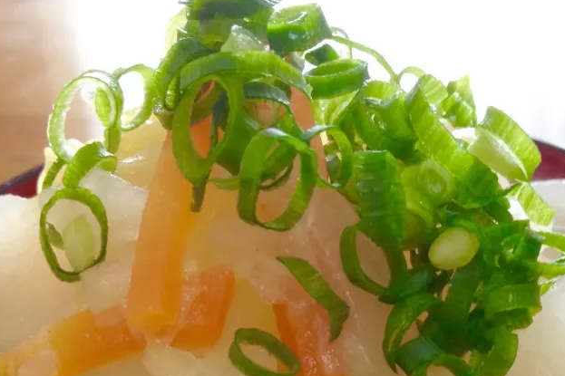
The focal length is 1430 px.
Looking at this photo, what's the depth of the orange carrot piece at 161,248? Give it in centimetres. Maybe 18.6 cm.
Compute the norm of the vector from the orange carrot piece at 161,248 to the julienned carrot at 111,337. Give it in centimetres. I get 1.4 cm.
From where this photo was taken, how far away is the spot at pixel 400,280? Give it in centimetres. The depth is 18.5 cm.
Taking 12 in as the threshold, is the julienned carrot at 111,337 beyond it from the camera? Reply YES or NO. NO.
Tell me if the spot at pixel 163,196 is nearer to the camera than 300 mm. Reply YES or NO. YES.
